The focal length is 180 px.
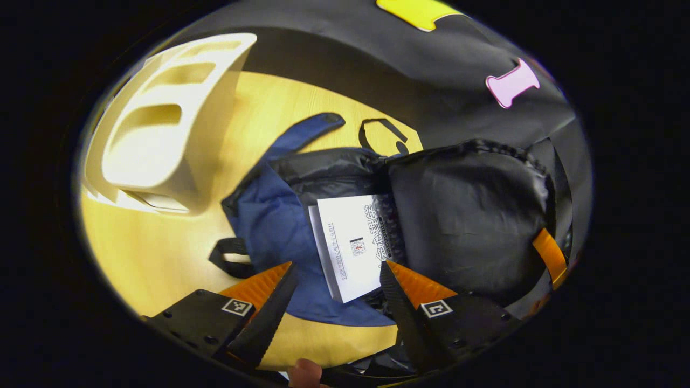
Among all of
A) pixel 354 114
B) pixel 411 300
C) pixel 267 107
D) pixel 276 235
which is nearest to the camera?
pixel 411 300

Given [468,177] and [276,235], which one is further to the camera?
[276,235]

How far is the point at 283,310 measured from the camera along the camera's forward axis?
0.089 metres

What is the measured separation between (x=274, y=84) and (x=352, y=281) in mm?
443

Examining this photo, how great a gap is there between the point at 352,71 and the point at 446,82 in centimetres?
23.8

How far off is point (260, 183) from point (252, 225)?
2.28 inches

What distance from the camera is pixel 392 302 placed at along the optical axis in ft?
0.321

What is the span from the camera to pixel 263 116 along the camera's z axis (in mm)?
254

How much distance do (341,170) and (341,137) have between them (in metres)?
0.141

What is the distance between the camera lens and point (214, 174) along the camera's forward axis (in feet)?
0.622

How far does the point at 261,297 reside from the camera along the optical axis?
0.075m

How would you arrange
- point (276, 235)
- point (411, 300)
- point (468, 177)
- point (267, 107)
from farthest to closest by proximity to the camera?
point (267, 107), point (276, 235), point (468, 177), point (411, 300)

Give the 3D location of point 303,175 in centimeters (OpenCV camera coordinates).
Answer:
(-5.3, -2.9, 21.3)

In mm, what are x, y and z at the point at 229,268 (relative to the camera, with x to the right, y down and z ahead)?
(-142, 101, 158)

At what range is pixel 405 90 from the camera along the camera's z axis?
0.351 m

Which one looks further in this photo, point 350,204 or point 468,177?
point 350,204

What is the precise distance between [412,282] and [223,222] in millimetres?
223

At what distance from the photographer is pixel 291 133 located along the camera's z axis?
0.270m

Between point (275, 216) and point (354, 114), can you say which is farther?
point (354, 114)

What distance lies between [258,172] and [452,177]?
0.229 meters

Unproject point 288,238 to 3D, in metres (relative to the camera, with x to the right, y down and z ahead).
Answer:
(-0.067, 0.058, 0.192)

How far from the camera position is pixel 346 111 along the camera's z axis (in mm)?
374

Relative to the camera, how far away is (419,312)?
0.199 feet
